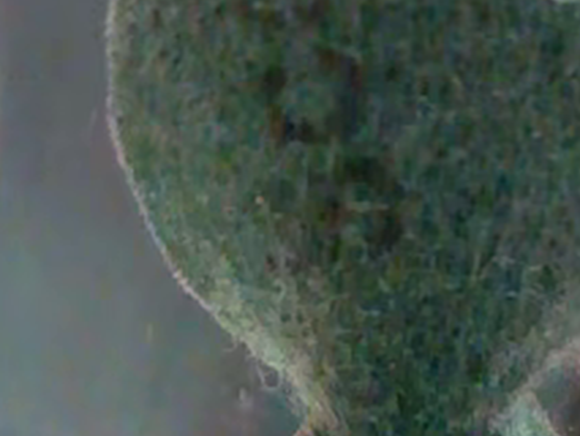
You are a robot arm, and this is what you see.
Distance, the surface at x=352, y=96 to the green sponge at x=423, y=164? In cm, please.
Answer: Estimated: 0.7 cm.
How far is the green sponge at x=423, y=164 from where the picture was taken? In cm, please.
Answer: Its depth is about 6.6 cm.
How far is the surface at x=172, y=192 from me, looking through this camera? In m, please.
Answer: It's 0.078 m away.
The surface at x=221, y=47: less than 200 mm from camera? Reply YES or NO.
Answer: YES.
